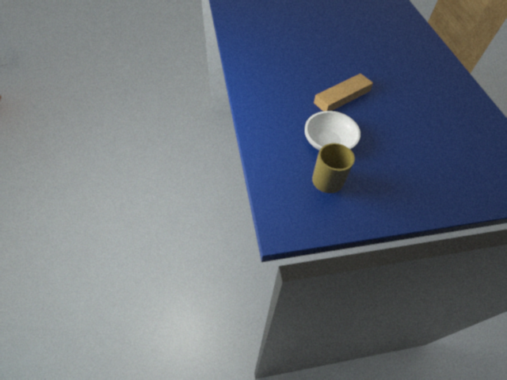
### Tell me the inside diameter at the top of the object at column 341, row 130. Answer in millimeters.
about 117 mm

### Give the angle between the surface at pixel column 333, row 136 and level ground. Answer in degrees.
about 1 deg

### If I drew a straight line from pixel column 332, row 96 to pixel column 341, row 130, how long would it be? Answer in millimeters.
about 101 mm

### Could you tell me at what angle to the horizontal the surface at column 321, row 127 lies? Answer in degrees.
about 27 deg

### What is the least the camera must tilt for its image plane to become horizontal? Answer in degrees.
about 34 deg

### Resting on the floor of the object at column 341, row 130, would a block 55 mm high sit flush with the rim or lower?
nope

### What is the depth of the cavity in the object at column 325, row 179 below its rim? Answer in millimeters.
about 78 mm

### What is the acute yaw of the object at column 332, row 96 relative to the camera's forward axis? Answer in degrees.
about 53 deg

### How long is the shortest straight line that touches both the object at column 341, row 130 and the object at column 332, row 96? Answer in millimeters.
about 26 mm

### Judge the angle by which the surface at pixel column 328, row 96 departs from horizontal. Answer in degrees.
about 0 deg

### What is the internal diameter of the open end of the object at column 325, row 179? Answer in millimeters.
about 64 mm

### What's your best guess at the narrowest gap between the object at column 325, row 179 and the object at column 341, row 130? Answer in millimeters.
about 21 mm

